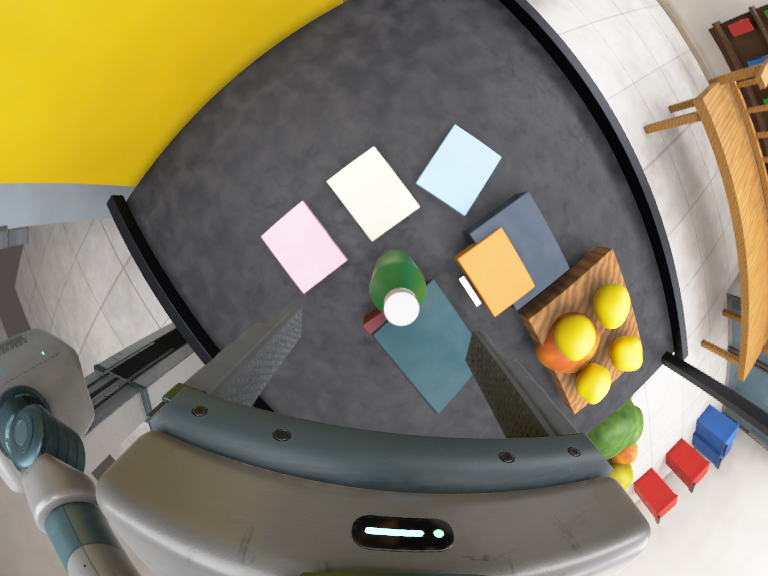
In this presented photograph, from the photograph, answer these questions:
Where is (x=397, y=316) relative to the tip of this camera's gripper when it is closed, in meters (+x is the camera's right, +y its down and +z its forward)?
(0.011, -0.006, 0.076)

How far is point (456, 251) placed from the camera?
1.659ft

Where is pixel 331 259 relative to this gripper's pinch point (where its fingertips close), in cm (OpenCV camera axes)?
(-9.1, -8.1, 29.1)

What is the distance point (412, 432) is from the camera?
590mm

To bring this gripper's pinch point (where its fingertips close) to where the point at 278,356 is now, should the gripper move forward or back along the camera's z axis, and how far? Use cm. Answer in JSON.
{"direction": "back", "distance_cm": 5.1}

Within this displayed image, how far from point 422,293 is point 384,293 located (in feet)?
0.165

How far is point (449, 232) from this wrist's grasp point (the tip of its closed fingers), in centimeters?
33.9

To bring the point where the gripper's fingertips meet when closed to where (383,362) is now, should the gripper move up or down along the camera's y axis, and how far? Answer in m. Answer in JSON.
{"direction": "down", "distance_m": 0.109}

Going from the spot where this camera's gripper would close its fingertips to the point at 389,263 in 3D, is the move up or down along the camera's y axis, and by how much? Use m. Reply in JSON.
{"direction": "up", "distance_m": 0.062}

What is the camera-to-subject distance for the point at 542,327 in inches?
18.18

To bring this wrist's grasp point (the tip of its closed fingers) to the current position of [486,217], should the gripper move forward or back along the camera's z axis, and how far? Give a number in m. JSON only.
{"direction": "forward", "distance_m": 0.264}

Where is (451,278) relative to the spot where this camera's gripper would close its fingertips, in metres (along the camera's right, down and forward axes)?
(0.118, -0.050, 0.311)

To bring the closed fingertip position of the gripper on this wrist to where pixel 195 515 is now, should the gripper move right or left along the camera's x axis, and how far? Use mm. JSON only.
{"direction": "left", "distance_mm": 35}

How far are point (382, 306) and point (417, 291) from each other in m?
0.043

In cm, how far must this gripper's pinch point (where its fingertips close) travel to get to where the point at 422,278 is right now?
15.8

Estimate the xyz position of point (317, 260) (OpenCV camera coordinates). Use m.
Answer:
(-0.114, -0.047, 0.498)

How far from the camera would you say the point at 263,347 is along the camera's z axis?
0.131 meters

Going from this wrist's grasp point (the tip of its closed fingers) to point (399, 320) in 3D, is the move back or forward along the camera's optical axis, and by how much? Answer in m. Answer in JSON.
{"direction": "forward", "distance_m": 0.076}

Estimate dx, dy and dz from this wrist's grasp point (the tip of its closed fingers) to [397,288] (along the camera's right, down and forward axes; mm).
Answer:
(12, -32, 88)

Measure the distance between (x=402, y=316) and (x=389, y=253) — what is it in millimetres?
195
